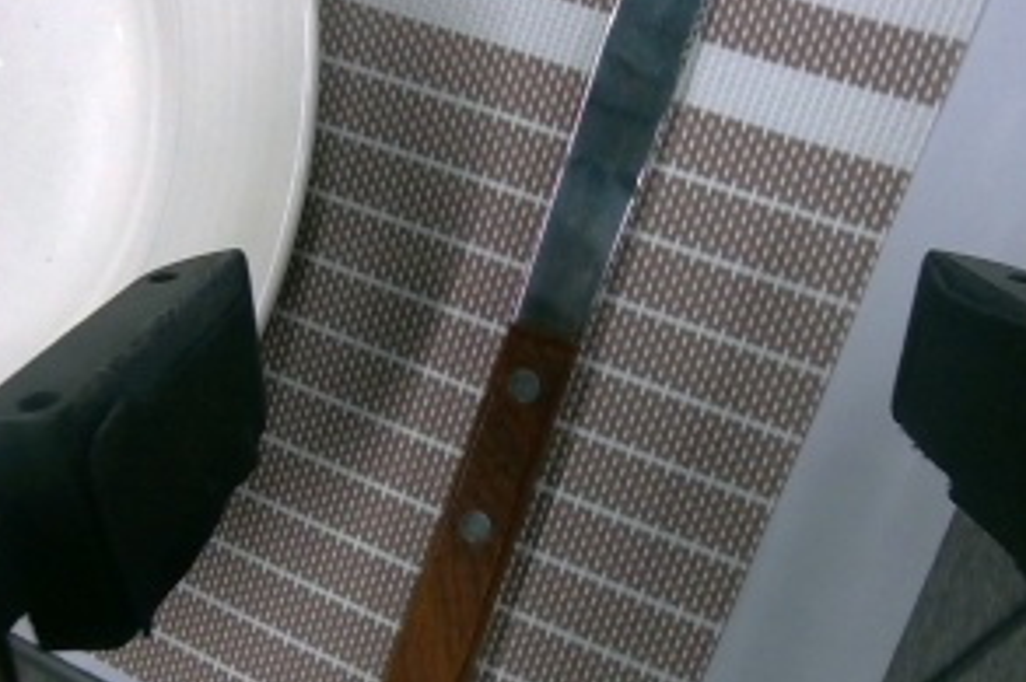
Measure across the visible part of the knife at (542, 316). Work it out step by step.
Real size ≈ 1.3 cm
Opposite edges: (518, 308), (581, 330)
Size in pixels = √((581 - 518)² + (330 - 308)²) = 67 px
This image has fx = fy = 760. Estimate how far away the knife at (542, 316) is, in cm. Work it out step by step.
Depth = focal length × real size / size in pixels = 760 × 1.3 / 67 = 14.7 cm
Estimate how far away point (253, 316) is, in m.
0.097
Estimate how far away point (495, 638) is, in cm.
15.1
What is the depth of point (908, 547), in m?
0.135
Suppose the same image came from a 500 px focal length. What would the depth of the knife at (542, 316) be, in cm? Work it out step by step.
Depth = focal length × real size / size in pixels = 500 × 1.3 / 67 = 9.7 cm
